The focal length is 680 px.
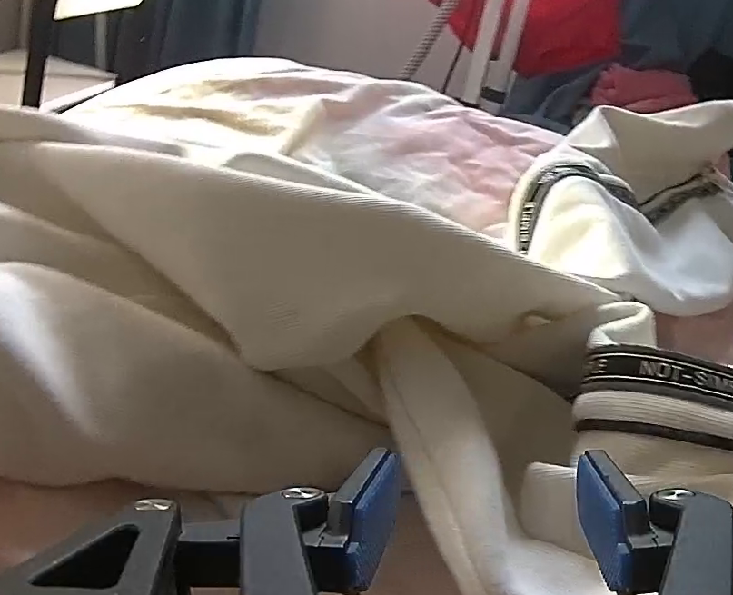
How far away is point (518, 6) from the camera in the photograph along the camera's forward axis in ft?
4.124

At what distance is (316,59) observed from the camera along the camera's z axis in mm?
1763

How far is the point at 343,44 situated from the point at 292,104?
127.5cm

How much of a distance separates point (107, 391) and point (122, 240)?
85 mm

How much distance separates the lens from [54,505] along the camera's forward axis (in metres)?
0.211

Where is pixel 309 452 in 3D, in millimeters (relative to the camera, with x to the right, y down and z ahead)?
(-22, 58, 248)

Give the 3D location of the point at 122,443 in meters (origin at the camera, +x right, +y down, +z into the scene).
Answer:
(-0.086, 0.049, 0.220)

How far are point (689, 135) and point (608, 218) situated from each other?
1.134 ft

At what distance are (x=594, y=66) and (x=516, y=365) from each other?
1251 millimetres

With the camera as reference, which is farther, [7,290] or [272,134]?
[272,134]

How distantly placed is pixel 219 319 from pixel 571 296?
5.33 inches

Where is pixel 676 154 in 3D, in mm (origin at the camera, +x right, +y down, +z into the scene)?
(300, -143, 604)

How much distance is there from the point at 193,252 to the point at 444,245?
99 millimetres

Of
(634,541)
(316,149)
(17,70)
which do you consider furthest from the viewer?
(17,70)

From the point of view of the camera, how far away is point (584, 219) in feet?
1.134

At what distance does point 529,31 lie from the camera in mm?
1294

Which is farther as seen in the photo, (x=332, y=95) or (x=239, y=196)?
(x=332, y=95)

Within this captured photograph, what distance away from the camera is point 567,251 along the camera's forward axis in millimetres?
336

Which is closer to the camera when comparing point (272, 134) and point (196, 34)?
point (272, 134)

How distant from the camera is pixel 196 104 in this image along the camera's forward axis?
0.552m

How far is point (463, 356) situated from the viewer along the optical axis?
0.256 metres

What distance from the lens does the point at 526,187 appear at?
1.314 feet

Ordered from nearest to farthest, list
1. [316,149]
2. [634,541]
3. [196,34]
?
[634,541] → [316,149] → [196,34]
